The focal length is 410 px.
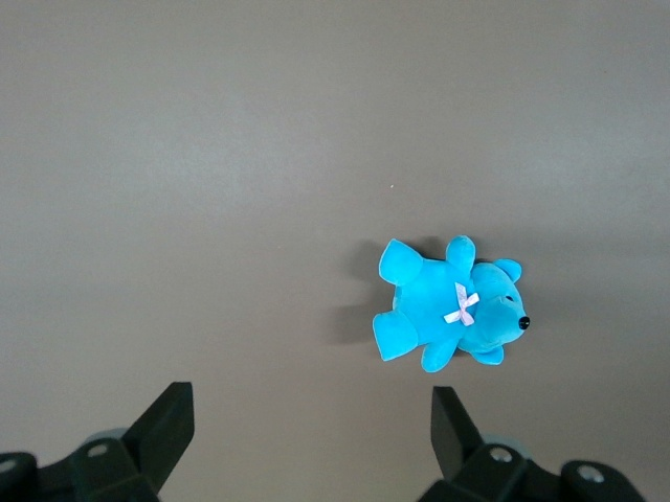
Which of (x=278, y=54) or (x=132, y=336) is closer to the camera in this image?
(x=278, y=54)

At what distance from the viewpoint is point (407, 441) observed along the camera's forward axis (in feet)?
1.945

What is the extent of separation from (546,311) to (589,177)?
0.606 ft

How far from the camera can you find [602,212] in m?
0.530

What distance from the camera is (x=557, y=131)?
0.515 m

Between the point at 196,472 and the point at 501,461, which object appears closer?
the point at 501,461

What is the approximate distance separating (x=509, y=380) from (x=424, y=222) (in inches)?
10.00

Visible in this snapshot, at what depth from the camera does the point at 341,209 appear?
0.540 meters

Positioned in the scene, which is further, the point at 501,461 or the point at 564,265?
the point at 564,265

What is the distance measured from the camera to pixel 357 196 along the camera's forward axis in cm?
53.7

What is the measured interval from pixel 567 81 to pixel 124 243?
0.618 meters

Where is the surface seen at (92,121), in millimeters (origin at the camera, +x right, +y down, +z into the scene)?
(-323, -177, 531)

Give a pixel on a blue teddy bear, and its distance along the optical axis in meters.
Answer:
(446, 307), 0.507 meters

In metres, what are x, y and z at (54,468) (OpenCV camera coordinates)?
(-0.069, 0.052, 0.099)

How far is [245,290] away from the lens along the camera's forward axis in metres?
0.562

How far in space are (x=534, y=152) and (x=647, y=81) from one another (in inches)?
6.18

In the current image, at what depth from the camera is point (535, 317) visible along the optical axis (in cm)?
56.7

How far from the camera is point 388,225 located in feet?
1.772
